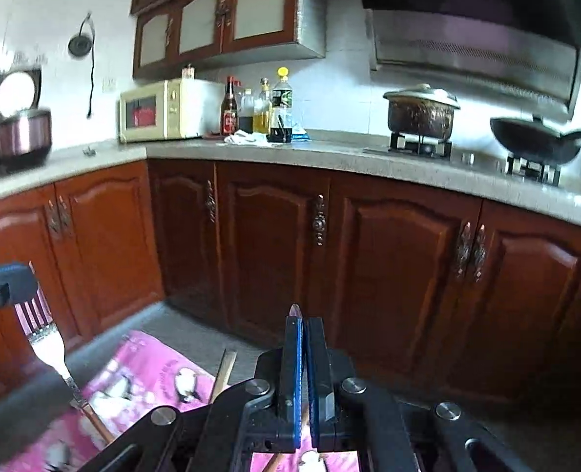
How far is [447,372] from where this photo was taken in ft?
2.589

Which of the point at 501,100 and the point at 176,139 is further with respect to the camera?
the point at 176,139

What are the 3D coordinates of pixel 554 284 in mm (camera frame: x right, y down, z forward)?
(699, 119, 561)

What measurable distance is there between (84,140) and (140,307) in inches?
36.90

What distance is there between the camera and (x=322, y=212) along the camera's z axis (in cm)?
84.2

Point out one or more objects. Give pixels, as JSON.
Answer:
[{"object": "silver wooden-handled fork", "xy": [50, 343]}]

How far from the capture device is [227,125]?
1.218 metres

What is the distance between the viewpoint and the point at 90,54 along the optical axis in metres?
1.139

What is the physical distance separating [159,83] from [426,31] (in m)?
1.181

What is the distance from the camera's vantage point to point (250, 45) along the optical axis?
41.98 inches

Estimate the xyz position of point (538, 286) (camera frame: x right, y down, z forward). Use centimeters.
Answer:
(65.3, 12.4, 58.8)

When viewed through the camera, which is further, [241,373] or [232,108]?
[232,108]

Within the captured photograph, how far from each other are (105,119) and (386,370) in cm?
181.1

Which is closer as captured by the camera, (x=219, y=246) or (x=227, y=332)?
(x=219, y=246)

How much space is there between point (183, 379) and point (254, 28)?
125.7 centimetres

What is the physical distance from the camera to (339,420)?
2.67 inches

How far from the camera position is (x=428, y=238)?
2.360 feet

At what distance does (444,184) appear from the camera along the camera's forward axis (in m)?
0.642
